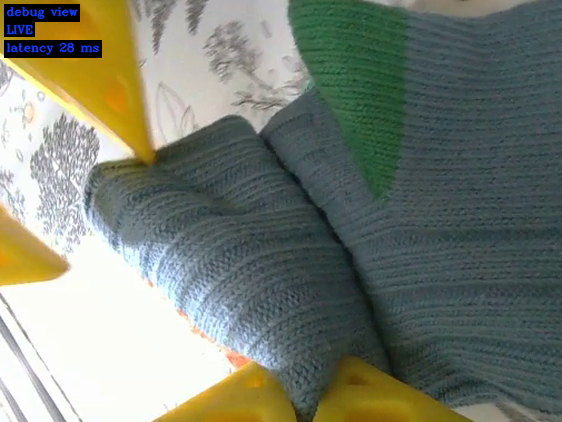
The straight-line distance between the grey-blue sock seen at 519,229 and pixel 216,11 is 112 mm.
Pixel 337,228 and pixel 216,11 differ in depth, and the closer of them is pixel 337,228.
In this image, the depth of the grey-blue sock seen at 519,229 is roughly 84 mm.
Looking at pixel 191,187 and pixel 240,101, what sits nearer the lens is pixel 191,187.
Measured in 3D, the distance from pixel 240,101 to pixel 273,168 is 42 mm.
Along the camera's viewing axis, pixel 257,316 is 78 mm out.
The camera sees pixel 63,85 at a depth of 80 mm.
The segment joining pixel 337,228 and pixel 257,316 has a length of 31 mm.
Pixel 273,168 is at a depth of 104 mm.
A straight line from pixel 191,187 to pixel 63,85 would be 32 mm long.
